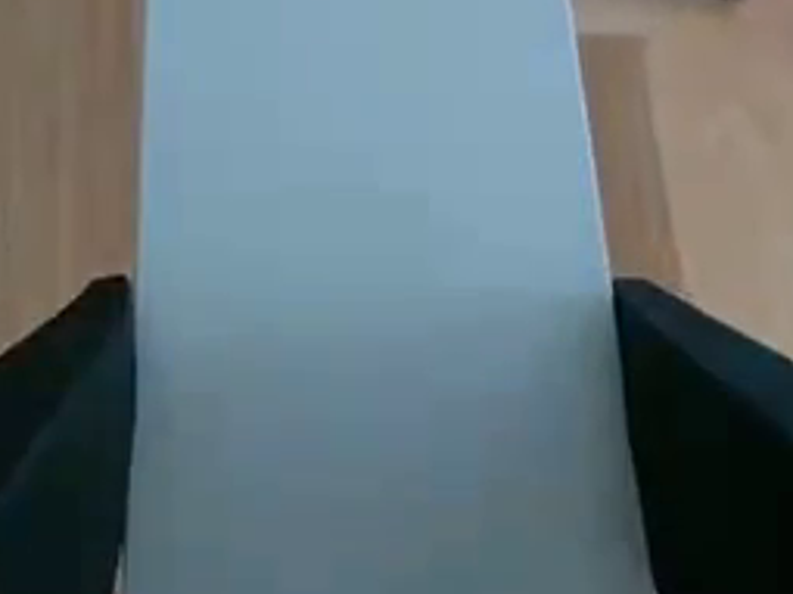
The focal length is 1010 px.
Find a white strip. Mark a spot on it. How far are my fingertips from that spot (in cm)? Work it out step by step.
Where the fingertips would meet: at (378, 332), depth ≈ 10.9 cm
White strip: at (387, 558), depth ≈ 8.7 cm
Ahead = object depth − fingertip depth = 8.7 − 10.9 = -2.2 cm
Right of the fingertips ≈ -0.1 cm
Down from the fingertips ≈ 1.6 cm
Total distance = √(ahead² + right² + down²) = √((-2.2)² + (-0.1)² + 1.6²) = 2.7 cm
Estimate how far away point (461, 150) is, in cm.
9.9
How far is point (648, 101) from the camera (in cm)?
20.4
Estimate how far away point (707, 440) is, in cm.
8.1
